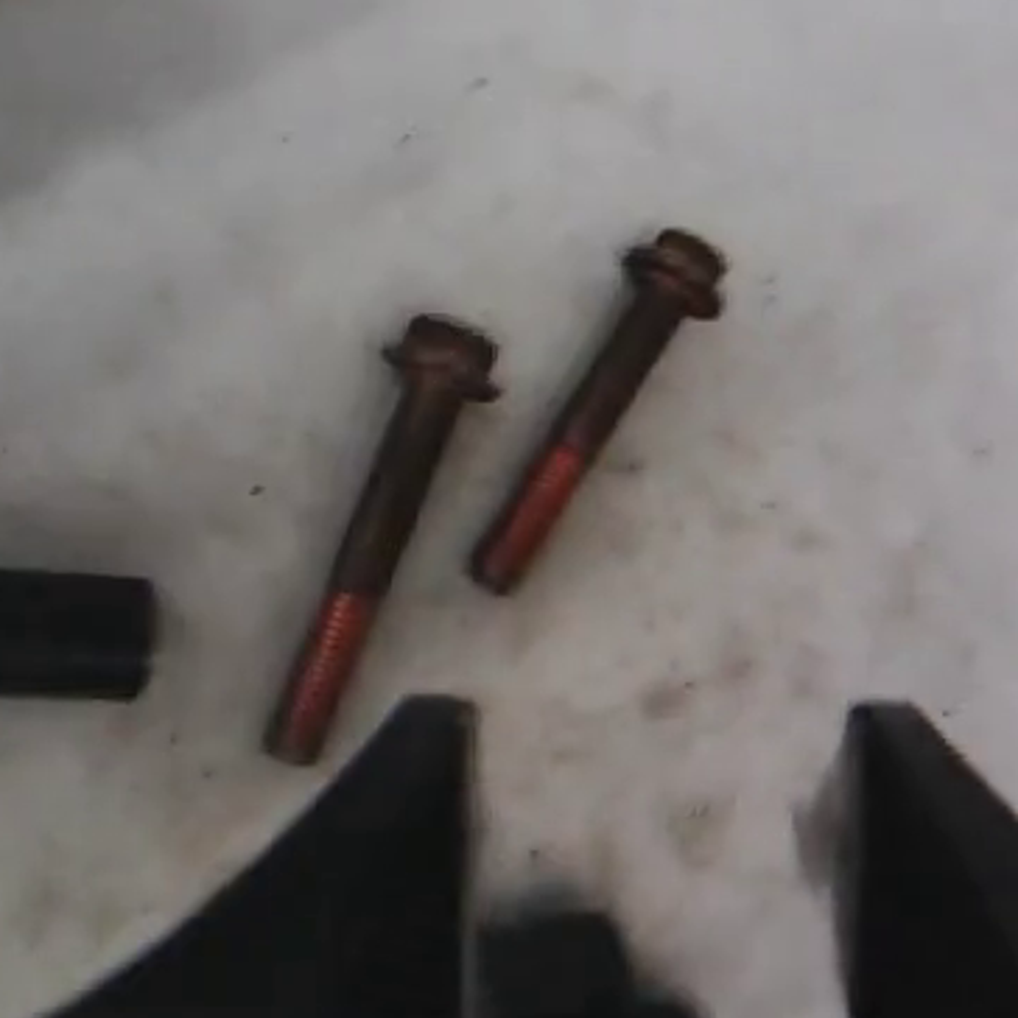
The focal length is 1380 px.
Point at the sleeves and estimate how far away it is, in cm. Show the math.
Pixel: (15, 633)
Edge pixels: (12, 698), (16, 569)
Apparent span = √((16 - 12)² + (698 - 569)²) = 129 px
Real span ≈ 1.7 cm
Distance = focal length · real span / apparent span = 1380 · 1.7 / 129 = 18.2 cm
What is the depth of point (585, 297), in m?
0.24
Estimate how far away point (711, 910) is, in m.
0.25
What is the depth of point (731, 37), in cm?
26.3
